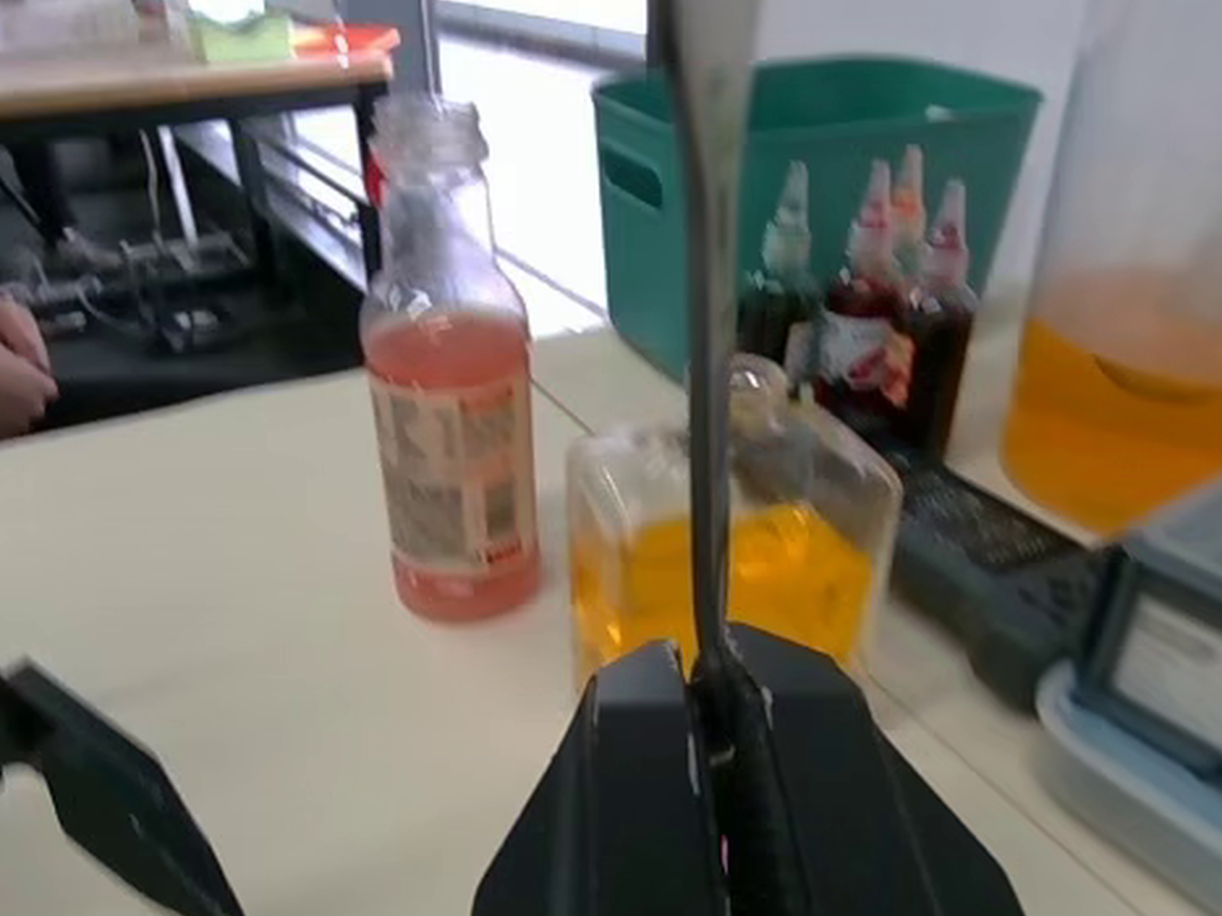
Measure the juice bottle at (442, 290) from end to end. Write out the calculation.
True size: about 19.0 cm
Opposite edges: (431, 98), (461, 618)
Size in pixels = sqrt((461 - 431)^2 + (618 - 98)^2) = 521 px
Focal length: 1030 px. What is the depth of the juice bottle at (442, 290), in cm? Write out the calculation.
Depth = focal length * true size / size in pixels = 1030 * 19.0 / 521 = 37.6 cm
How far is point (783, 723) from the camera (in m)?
0.07
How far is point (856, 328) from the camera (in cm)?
50.1
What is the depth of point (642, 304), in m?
0.62
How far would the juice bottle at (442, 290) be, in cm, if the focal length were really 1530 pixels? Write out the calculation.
Depth = focal length * true size / size in pixels = 1530 * 19.0 / 521 = 55.8 cm
